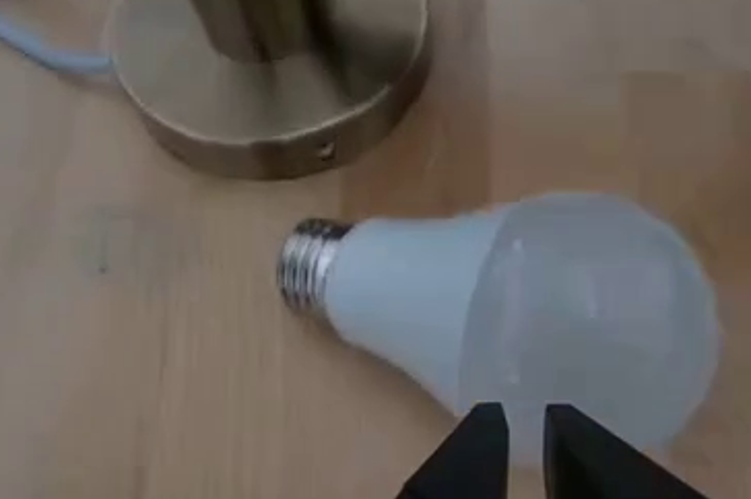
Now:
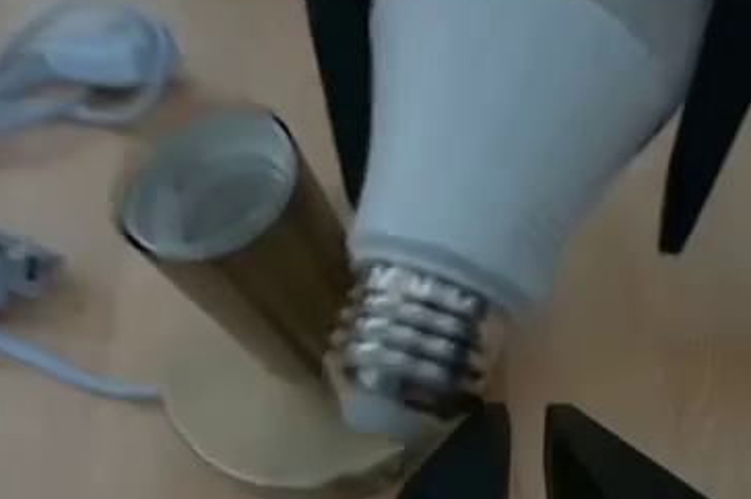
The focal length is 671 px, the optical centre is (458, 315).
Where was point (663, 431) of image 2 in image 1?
[598, 148]
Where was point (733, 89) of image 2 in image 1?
moved
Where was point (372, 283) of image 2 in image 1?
moved
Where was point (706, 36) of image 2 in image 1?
out of view
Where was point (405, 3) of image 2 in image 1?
out of view
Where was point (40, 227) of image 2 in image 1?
out of view
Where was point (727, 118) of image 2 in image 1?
moved
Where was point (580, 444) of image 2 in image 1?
on the gripper
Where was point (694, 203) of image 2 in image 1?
moved
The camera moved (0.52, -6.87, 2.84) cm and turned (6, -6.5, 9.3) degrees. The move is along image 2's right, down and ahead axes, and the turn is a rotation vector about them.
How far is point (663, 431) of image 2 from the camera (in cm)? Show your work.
In image 1: (598, 148)
Lens distortion: small
Without the rotation = (598, 148) rotated by (-6, 6.5, -9.3) degrees = (652, 191)
Parallax in y = 191 − 431 = -240 px
Pixels from centre = 191 − 315 = -124 px
Depth = (focal length × move down − pixels from centre × move ahead) / parallax = (671 × (-6.87) − (-124) × 2.84) / (-240) = (-4609.77 − (-352.16)) / (-240) = -4257.61 / (-240) = 17.7 cm
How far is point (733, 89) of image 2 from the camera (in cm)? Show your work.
In image 1: it moved, so can't triangulate
Estimated depth ≈ 10.8 cm
